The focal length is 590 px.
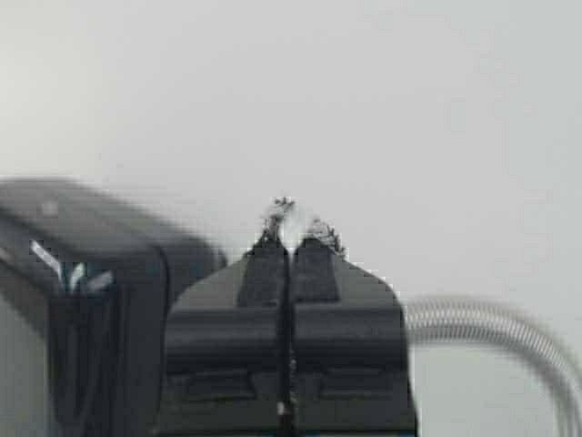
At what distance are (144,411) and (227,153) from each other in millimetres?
239

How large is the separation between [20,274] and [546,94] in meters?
0.42

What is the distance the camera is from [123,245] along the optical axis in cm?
50.6

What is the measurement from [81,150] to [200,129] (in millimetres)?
223

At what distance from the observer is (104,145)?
0.66 metres

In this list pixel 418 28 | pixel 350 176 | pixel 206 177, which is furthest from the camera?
pixel 206 177

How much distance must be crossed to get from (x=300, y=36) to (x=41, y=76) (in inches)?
16.79

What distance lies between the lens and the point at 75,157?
705 millimetres

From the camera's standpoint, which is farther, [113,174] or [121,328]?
[113,174]

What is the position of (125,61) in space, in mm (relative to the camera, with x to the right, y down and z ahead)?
(-198, -151, 616)

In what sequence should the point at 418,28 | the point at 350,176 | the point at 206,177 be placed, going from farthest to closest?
the point at 206,177, the point at 350,176, the point at 418,28

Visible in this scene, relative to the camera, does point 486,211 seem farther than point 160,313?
No

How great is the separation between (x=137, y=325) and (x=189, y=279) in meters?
0.06

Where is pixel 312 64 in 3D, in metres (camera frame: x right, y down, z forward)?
(0.000, -0.110, 0.458)

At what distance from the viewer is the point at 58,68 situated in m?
0.70

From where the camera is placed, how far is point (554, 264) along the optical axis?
353 millimetres

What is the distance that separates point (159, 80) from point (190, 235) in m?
0.16

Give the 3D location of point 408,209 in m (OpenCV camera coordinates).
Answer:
(0.067, 0.004, 0.412)

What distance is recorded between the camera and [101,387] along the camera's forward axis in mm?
471

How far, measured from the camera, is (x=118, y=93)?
2.070ft

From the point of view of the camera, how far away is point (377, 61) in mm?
401

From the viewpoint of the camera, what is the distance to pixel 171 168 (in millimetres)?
585

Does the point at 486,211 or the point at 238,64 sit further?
the point at 238,64
